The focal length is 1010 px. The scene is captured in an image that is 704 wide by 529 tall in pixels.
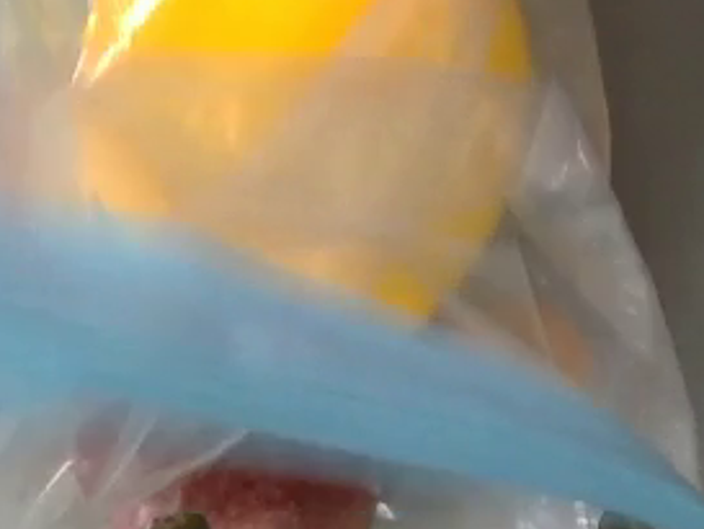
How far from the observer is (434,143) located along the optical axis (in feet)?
0.51

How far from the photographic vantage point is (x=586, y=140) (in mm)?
168

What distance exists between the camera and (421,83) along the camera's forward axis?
153mm

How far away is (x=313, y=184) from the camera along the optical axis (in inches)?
6.02

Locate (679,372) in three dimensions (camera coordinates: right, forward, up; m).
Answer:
(0.055, 0.166, -0.018)

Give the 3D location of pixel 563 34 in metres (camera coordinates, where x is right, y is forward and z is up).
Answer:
(0.035, 0.169, 0.037)

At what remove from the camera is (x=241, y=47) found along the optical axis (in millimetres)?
152

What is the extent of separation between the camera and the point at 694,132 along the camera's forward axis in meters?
0.16

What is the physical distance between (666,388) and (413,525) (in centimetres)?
6.6

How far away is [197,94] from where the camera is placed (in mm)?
154

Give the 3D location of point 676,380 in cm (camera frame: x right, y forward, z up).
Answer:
(5.5, 16.7, -2.0)

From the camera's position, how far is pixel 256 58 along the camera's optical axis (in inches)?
5.97

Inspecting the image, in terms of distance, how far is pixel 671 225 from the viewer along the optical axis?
0.540ft

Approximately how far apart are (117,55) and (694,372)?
104mm
